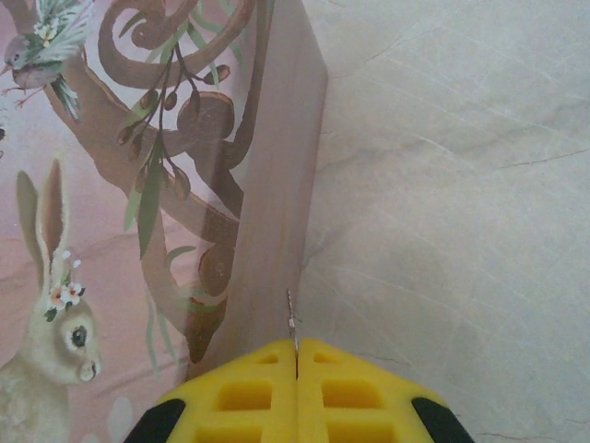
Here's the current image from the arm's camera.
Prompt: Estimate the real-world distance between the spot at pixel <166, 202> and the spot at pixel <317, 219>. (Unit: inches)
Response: 3.5 in

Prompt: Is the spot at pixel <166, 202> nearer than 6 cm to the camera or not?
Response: No

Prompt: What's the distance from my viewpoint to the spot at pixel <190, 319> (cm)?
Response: 7.4 cm

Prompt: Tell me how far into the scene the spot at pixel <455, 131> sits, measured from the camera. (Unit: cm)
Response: 14.4 cm

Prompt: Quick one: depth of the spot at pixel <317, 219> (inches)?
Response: 6.2 in

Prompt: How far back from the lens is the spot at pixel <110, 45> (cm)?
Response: 8.1 cm

